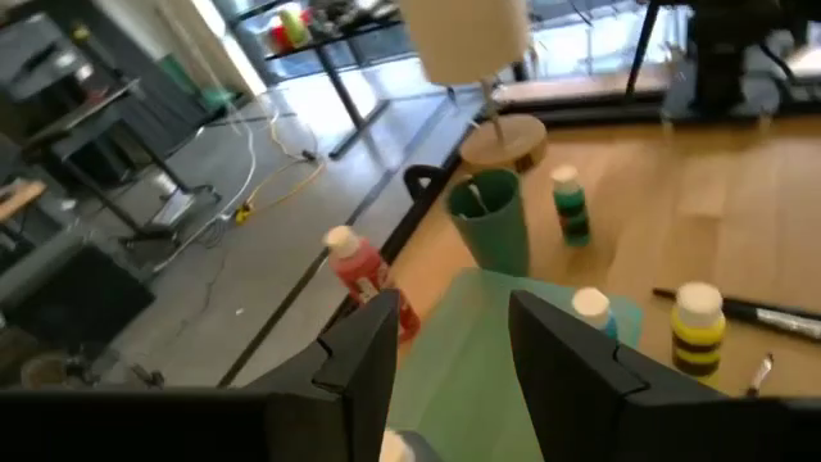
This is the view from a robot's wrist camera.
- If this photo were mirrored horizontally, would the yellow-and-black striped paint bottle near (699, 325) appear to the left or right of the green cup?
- Left
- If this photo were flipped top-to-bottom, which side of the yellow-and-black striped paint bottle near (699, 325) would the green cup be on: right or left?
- Left
